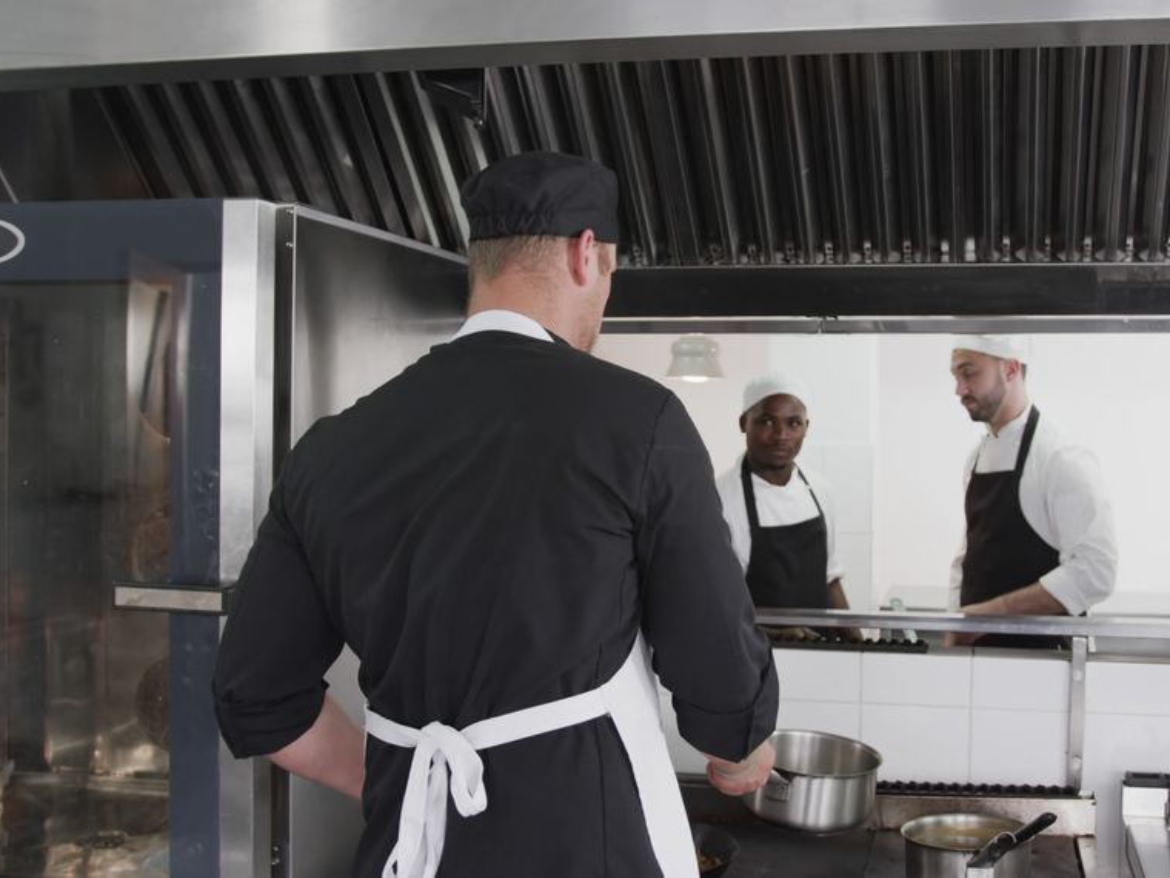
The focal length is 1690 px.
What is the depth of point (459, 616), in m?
2.860
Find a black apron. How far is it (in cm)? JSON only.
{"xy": [1004, 542], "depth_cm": 424.7}
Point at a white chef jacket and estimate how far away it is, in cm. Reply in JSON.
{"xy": [1053, 510], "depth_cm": 422.7}
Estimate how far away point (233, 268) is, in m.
3.323
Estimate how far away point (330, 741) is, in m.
3.265
